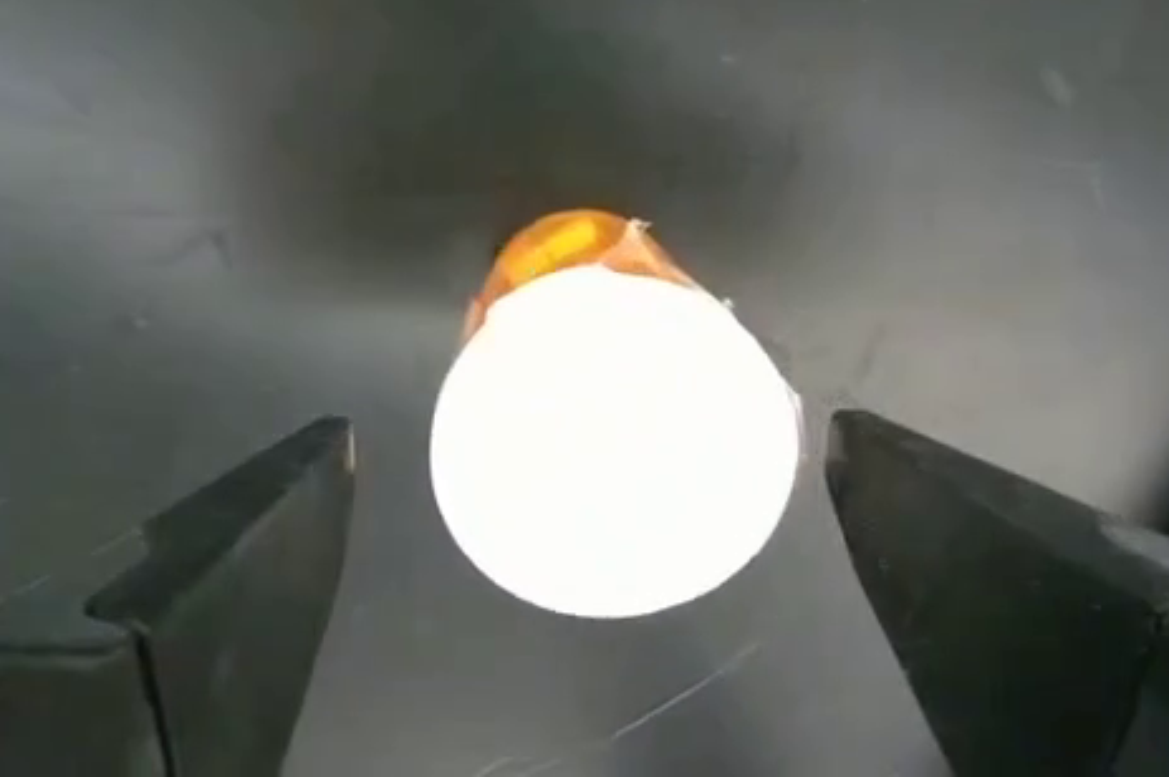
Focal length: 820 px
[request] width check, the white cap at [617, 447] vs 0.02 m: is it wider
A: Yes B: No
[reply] A
